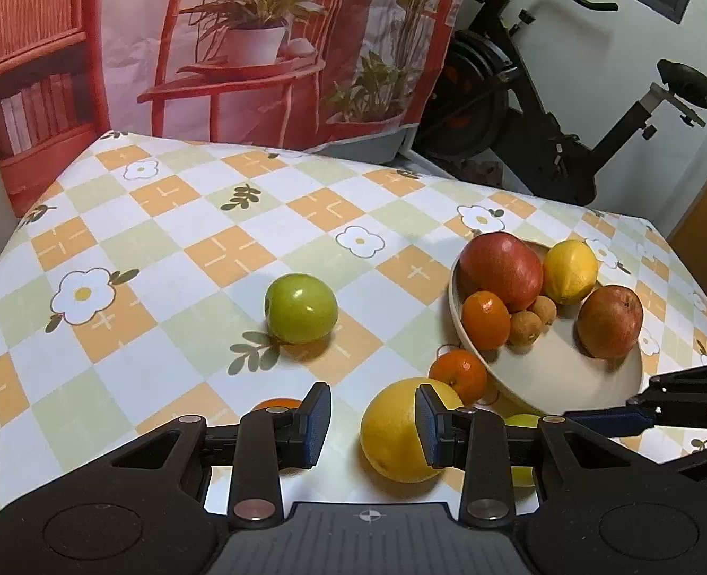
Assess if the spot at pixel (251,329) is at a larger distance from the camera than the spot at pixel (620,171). no
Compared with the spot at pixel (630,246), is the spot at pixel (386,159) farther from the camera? yes
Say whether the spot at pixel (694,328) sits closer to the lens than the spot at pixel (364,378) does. no
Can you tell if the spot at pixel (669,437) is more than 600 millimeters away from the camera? no
